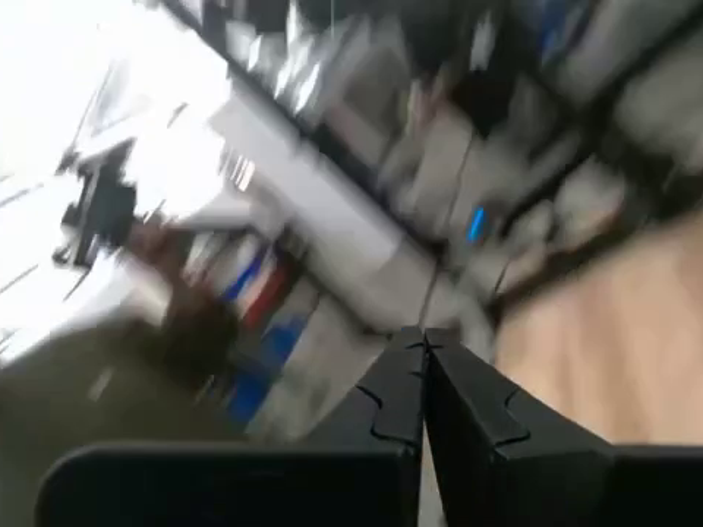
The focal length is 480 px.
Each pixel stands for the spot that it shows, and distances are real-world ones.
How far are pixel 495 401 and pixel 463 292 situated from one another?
863 millimetres

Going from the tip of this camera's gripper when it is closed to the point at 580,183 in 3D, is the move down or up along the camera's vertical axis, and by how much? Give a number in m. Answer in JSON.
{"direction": "up", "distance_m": 0.195}

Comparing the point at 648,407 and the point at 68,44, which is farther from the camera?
the point at 68,44

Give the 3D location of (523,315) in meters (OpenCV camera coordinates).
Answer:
(0.316, 0.095, 0.851)

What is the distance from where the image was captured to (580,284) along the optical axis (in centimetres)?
77.9

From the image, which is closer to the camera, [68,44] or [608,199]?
[608,199]

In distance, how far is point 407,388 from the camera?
0.241 feet

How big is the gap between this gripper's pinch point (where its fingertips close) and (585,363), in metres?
0.632

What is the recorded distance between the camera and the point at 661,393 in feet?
1.699

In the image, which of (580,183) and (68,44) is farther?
(68,44)

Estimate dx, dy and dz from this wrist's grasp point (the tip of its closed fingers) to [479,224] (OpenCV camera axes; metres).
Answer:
(0.295, -0.113, 1.025)

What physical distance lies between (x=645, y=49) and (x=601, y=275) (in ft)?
1.720

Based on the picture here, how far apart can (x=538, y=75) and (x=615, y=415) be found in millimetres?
459

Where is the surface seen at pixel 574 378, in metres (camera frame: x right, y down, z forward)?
(0.311, 0.160, 0.639)

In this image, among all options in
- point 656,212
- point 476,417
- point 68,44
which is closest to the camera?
point 476,417

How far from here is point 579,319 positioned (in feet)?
2.362

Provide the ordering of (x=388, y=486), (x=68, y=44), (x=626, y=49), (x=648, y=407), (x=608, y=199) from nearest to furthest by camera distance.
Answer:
(x=388, y=486) < (x=648, y=407) < (x=608, y=199) < (x=626, y=49) < (x=68, y=44)

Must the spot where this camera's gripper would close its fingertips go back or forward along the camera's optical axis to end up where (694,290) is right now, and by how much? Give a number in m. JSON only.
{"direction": "forward", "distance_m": 0.473}

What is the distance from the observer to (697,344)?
523mm

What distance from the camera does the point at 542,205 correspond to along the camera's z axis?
1.072 m

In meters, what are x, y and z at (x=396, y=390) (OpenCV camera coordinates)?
(0.007, 0.020, 0.073)

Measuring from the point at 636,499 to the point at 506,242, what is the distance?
1.102 metres

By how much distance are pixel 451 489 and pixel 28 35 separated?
14.118ft

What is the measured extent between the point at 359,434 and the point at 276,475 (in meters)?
0.028

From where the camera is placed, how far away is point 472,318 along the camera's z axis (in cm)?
88.3

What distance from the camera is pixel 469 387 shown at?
0.238ft

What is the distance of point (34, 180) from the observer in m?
3.426
